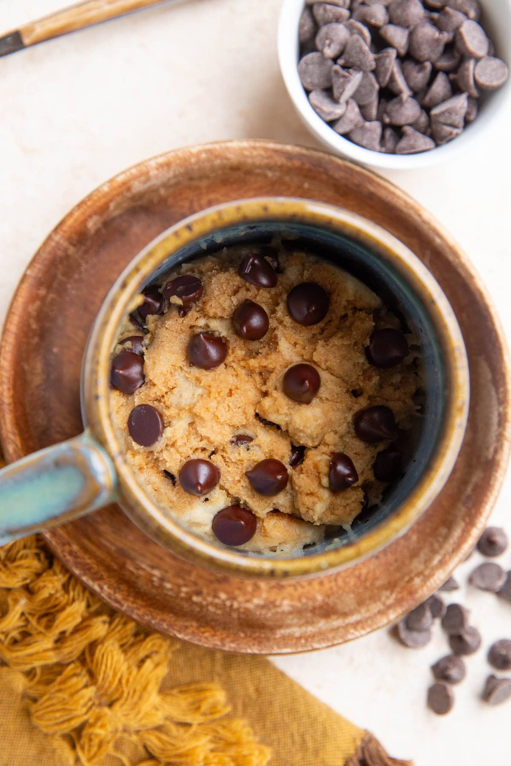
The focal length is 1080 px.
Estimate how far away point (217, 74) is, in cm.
34.8
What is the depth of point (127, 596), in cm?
29.1
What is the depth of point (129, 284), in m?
0.24
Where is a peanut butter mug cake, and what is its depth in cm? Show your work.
Pixel: (265, 396)
Edges: (162, 283), (366, 506)
Size in pixels = sqrt((366 - 162)**2 + (506 - 283)**2) = 302 px
Real size ~ 7.7 cm
Distance from the camera = focal length * real size / size in pixels = 1080 * 7.7 / 302 = 27.5 cm
